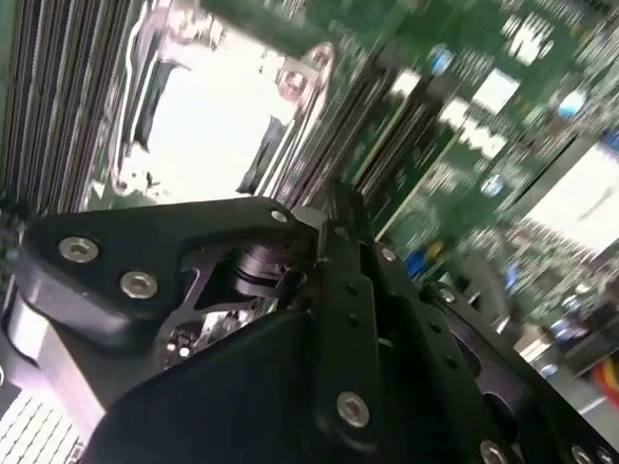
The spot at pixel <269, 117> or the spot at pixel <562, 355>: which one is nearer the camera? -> The spot at pixel <269, 117>
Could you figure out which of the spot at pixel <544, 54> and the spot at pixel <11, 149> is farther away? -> The spot at pixel <11, 149>
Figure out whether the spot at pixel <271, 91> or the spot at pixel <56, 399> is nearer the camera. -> The spot at pixel <56, 399>
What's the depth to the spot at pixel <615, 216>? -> ~179 mm
